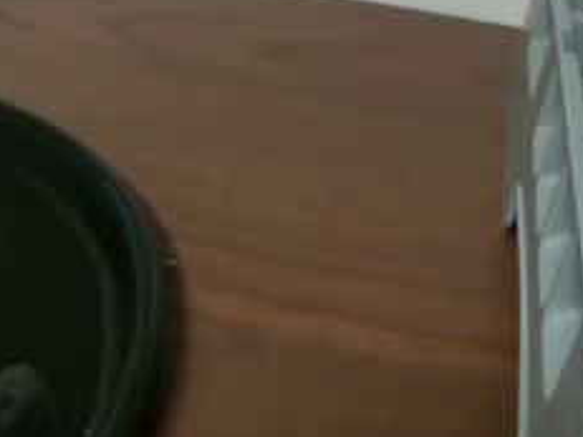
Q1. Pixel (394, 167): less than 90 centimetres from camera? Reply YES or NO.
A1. YES

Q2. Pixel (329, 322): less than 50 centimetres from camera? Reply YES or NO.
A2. YES

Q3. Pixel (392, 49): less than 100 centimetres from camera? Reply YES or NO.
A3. YES

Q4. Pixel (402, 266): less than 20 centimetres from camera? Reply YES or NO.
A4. NO

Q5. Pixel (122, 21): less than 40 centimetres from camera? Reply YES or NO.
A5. NO

